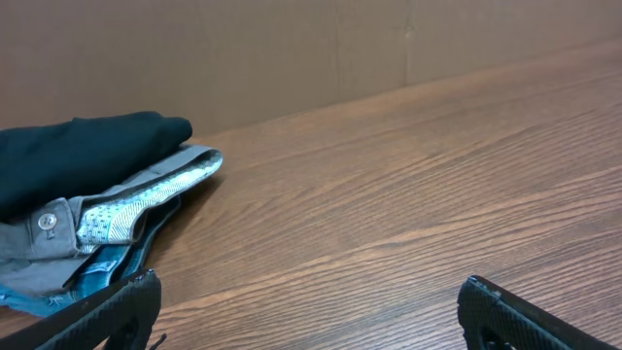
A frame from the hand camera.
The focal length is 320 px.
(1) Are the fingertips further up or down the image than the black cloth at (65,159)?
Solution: Down.
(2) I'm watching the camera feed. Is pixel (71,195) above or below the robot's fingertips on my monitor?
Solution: Above.
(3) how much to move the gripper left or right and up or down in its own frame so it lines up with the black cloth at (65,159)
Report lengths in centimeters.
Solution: 23.8 centimeters left, 4.7 centimeters down.
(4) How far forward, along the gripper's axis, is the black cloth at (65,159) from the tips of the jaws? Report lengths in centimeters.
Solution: About 20.6 centimeters.
